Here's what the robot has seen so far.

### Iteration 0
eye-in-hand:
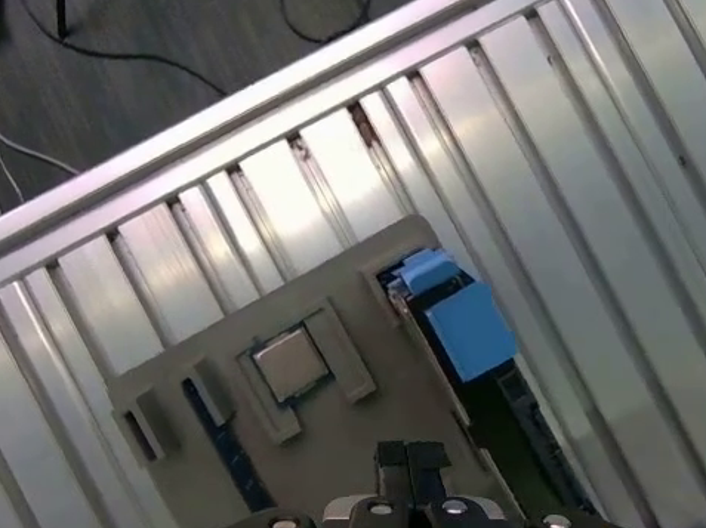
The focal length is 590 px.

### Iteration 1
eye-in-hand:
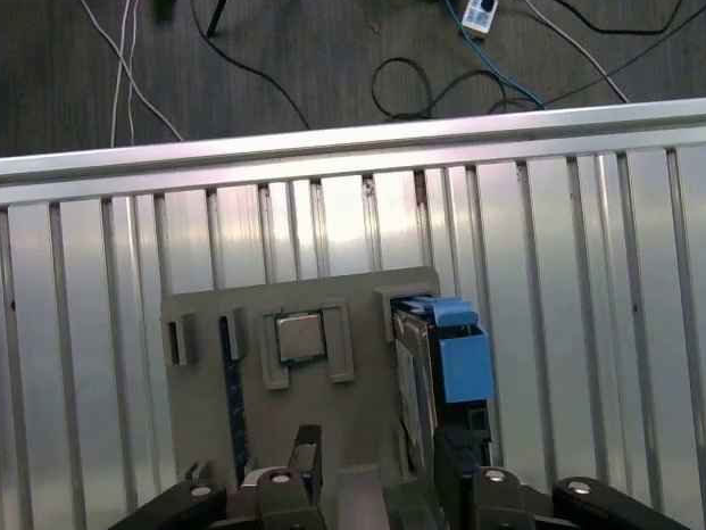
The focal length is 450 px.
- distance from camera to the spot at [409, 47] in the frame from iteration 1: 121 cm.

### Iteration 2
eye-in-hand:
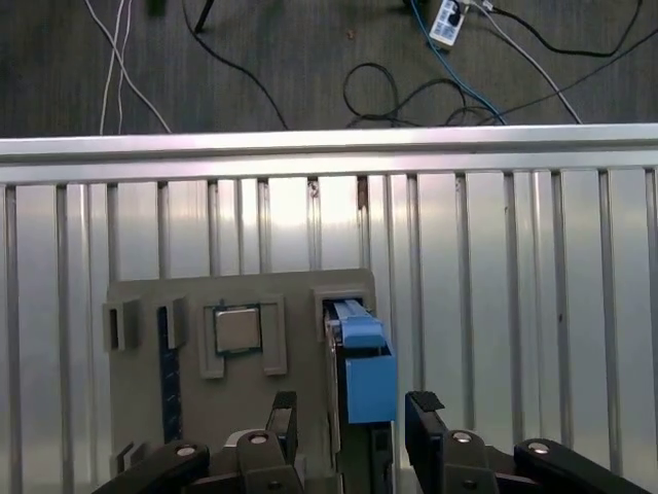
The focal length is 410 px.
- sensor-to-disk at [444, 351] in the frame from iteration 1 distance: 18 cm.
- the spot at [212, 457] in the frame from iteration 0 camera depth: 34 cm.
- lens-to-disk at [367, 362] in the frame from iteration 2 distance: 17 cm.
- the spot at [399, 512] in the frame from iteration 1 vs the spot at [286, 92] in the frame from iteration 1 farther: The spot at [286, 92] in the frame from iteration 1.
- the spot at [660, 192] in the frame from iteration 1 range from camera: 35 cm.
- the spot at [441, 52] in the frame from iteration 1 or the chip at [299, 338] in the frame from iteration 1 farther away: The spot at [441, 52] in the frame from iteration 1.
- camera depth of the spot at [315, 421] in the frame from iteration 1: 33 cm.
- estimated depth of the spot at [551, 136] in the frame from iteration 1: 36 cm.
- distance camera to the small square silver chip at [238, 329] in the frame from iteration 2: 31 cm.
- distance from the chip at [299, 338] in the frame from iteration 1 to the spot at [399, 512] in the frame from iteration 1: 15 cm.
